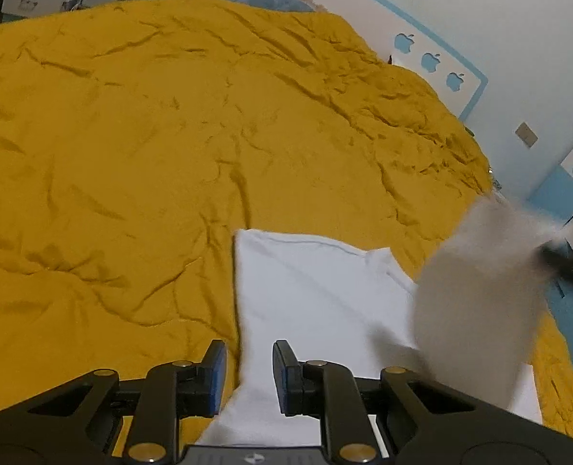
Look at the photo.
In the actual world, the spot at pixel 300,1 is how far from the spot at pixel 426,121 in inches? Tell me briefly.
It's about 28.3 inches.
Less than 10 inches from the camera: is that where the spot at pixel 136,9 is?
No
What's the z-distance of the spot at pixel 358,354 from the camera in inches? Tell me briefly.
Roughly 12.2 inches.
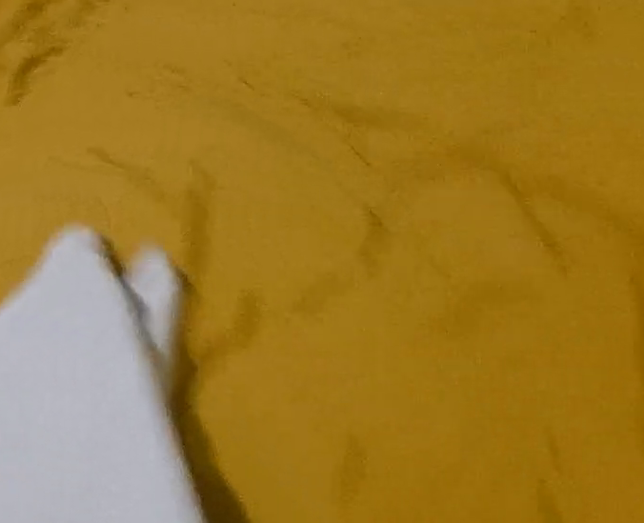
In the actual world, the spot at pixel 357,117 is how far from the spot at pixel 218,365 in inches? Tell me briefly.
It's about 6.1 inches.
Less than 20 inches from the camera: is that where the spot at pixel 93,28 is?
No
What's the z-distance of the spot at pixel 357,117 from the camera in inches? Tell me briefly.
Roughly 14.3 inches.
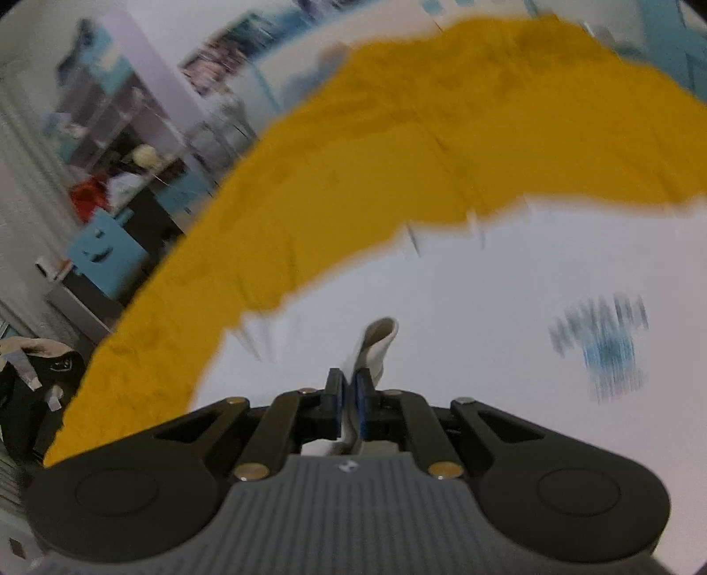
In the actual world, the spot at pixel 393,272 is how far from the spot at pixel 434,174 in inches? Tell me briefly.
It's about 9.3 inches.
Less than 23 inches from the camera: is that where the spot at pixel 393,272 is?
Yes
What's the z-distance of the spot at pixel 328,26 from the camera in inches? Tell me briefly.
Roughly 53.5 inches.
